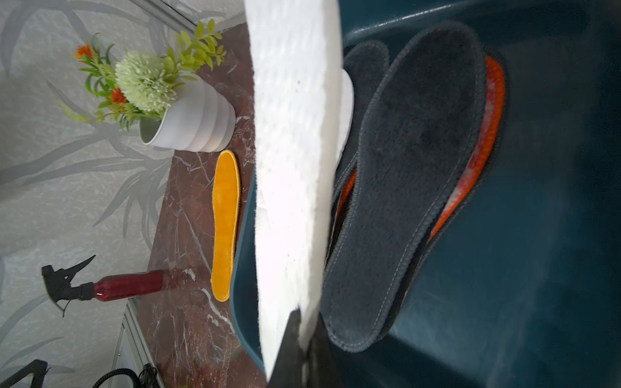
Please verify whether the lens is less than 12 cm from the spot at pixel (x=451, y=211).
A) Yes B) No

B

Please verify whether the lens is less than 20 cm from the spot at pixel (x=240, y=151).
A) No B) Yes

A

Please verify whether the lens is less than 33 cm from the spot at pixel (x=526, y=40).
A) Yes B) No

A

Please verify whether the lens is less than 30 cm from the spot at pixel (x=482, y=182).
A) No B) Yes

B

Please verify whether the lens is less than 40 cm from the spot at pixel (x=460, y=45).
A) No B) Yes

B

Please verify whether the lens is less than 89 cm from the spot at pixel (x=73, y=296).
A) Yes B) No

A

